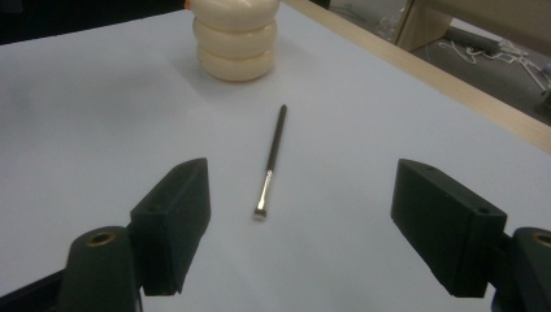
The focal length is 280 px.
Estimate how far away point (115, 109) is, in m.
0.31
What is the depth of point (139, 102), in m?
0.32
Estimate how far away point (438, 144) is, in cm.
30.9
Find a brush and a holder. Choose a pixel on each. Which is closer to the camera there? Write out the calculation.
Brush: at (272, 161), depth ≈ 27.3 cm
Holder: at (237, 39), depth ≈ 31.4 cm
Depths: 27.3 < 31.4
Closer to the camera: brush
